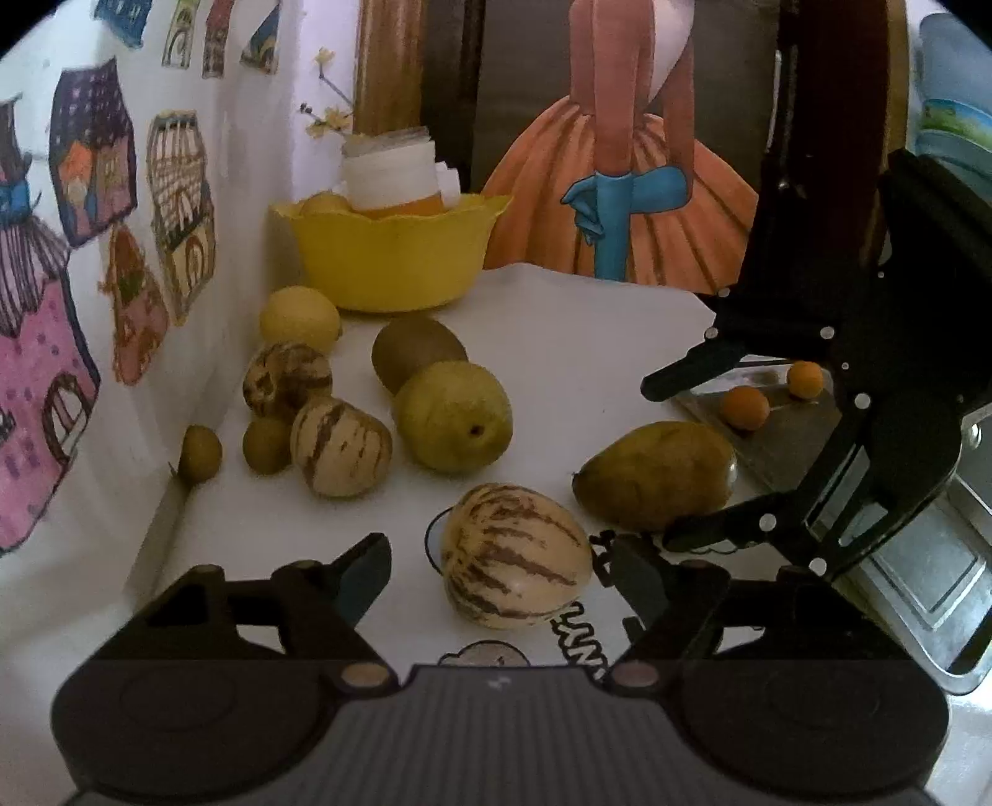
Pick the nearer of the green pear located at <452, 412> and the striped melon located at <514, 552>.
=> The striped melon
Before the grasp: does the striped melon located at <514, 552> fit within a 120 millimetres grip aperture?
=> Yes
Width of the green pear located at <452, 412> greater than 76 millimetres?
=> No
